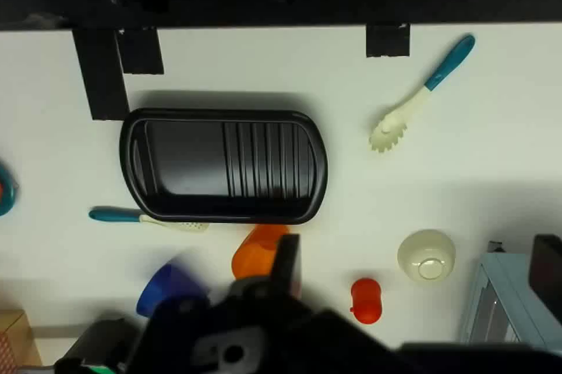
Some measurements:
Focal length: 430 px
To pick up the black pan at (197, 159), how wide is it across, in millimeters?
Answer:
148 millimeters
I'd like the distance from the camera to the white table at (539, 128). (in millimeters)
Answer:
528 millimeters
How far is the upturned cream bowl at (427, 254) to the orange cup at (255, 254), in millimeters?
Answer:
228 millimeters
